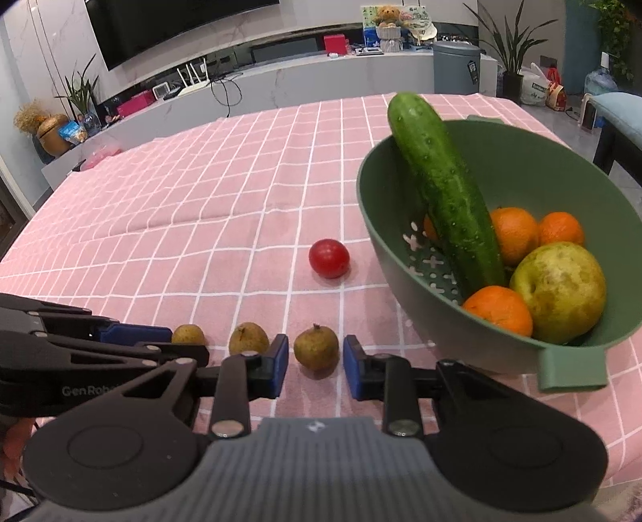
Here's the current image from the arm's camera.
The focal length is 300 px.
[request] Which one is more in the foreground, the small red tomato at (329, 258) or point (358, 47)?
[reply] small red tomato at (329, 258)
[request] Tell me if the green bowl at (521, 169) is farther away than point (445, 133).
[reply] Yep.
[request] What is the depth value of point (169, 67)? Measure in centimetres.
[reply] 147.3
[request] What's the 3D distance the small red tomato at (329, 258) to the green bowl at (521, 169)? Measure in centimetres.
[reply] 17.9
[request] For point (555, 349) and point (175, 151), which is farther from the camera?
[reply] point (175, 151)
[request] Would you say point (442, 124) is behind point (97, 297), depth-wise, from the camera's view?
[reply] Nope.
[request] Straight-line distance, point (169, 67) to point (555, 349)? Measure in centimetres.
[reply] 222.0
